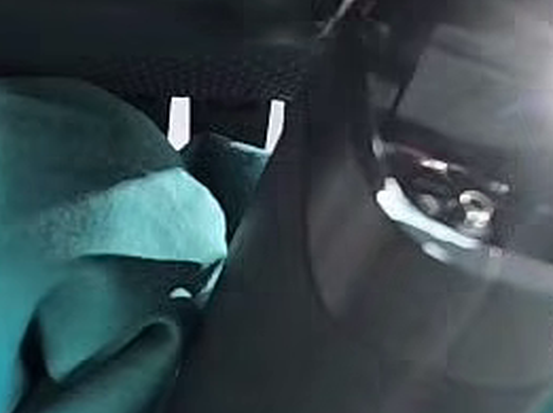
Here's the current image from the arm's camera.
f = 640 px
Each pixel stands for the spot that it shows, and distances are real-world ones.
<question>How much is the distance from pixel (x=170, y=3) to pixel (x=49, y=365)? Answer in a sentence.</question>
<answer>I'd say 4.2 cm.</answer>
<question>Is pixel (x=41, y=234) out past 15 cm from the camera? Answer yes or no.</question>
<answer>No</answer>
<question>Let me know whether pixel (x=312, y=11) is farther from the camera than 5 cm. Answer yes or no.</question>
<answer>Yes</answer>
